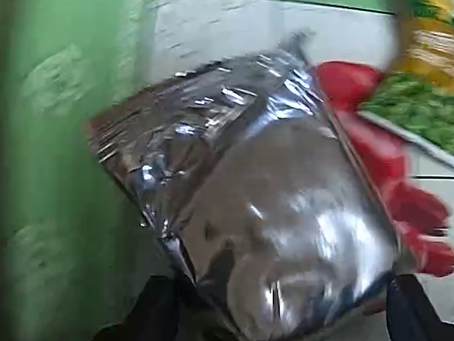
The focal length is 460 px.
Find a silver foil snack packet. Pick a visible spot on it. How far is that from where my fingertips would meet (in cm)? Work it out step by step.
Where the fingertips would meet: pixel (280, 286), depth ≈ 13.1 cm
Silver foil snack packet: pixel (260, 193), depth ≈ 10.6 cm
Ahead = object depth − fingertip depth = 10.6 − 13.1 = -2.5 cm
Right of the fingertips ≈ -0.5 cm
Down from the fingertips ≈ -2.9 cm
Straight-line distance = √(ahead² + right² + down²) = √((-2.5)² + (-0.5)² + (-2.9)²) = 3.9 cm
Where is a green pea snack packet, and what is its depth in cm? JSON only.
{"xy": [444, 82], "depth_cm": 16.0}
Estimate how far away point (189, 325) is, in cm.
12.6
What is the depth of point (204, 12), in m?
0.15
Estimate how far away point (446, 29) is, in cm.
16.3
